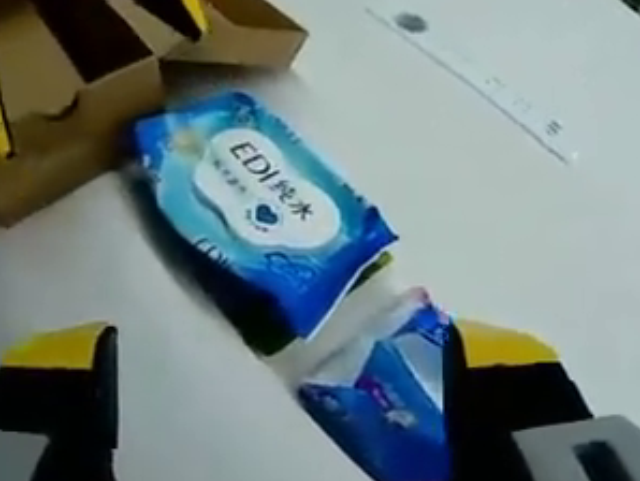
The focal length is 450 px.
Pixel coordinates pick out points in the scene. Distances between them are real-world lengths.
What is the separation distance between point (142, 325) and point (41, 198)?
0.122 m

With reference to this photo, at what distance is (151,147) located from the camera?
28.6 cm

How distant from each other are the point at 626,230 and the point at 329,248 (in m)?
0.325

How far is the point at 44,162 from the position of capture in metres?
0.263

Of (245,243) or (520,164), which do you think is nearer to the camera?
(245,243)

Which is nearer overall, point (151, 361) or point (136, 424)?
point (136, 424)

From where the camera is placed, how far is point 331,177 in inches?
12.32

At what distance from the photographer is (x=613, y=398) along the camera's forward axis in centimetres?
30.5

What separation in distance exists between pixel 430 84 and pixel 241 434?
0.370 m

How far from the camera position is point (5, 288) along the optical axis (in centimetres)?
26.4

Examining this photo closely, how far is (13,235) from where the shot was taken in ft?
0.929

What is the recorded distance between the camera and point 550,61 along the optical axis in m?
0.510

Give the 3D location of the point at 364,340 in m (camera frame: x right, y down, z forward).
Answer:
(0.026, 0.059, 0.260)

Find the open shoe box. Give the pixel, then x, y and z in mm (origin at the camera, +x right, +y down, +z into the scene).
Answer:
(74, 65), at (-237, -159, 364)

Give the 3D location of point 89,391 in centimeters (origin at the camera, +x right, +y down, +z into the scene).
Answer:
(-4.6, 3.4, 8.3)

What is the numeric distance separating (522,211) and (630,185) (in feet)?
0.582

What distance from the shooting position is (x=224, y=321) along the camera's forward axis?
292 mm

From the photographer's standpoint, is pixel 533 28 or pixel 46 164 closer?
pixel 46 164
